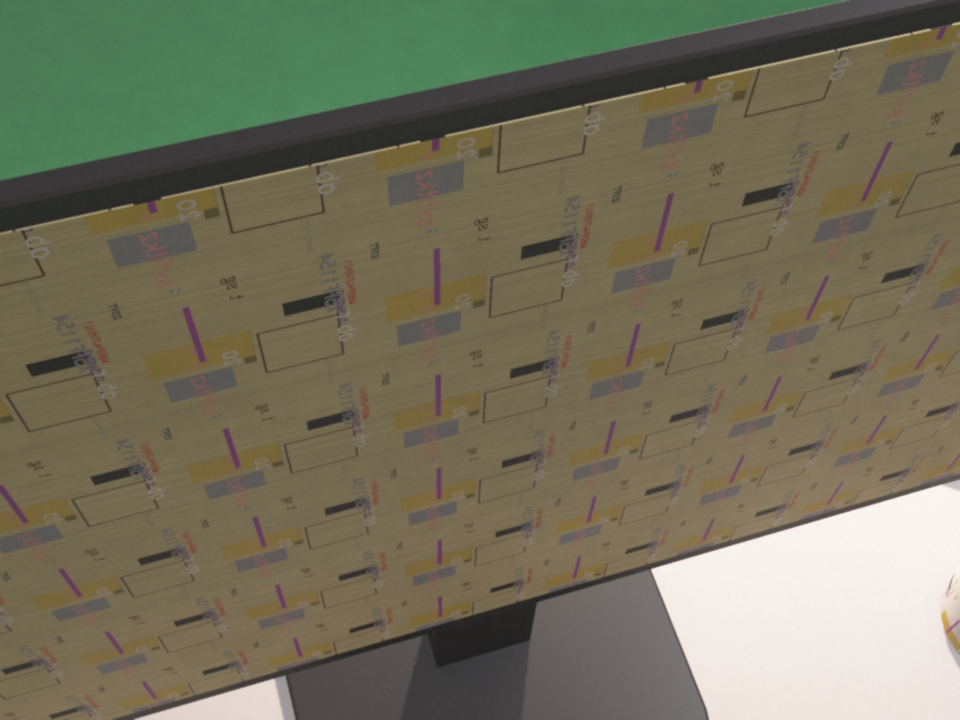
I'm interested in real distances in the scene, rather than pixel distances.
* **range the spot at pixel column 703, row 702 to the spot at pixel column 900, row 443:** 20.1 cm
* **depth at the spot at pixel column 515, row 667:** 69.6 cm
* **the spot at pixel column 485, row 653 z-depth:** 69.9 cm
* **line length the spot at pixel column 515, row 667 to the spot at pixel column 485, row 653:** 1.9 cm
